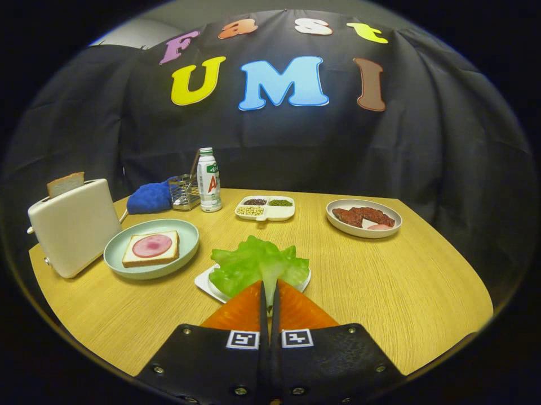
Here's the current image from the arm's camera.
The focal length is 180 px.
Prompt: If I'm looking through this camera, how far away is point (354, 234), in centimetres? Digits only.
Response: 36.4

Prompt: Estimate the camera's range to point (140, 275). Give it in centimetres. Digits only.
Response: 20.7

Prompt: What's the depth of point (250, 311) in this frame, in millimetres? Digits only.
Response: 92

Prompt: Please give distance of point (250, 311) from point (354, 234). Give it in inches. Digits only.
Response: 13.1

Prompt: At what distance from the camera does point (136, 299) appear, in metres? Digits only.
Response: 0.179

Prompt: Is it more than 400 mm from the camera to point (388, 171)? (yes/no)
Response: Yes.

